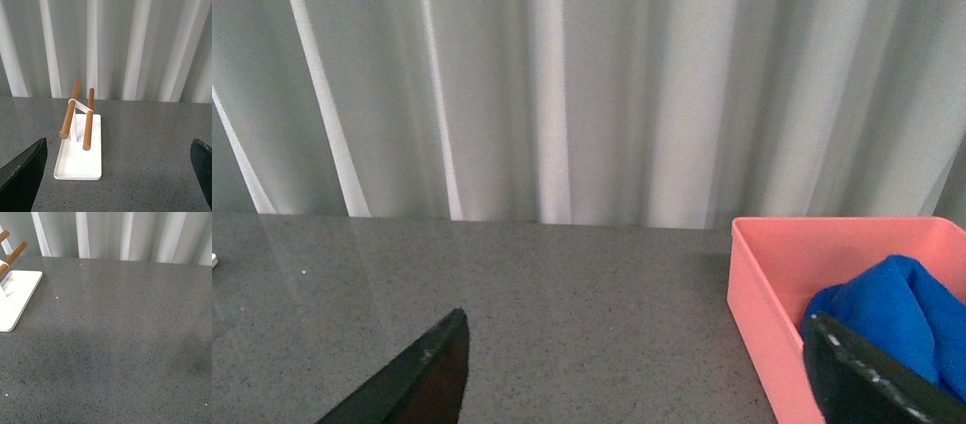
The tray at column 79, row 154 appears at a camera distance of 44.9 centimetres.
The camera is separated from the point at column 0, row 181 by 6.4 centimetres.
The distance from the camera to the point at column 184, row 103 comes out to 72.5 centimetres.
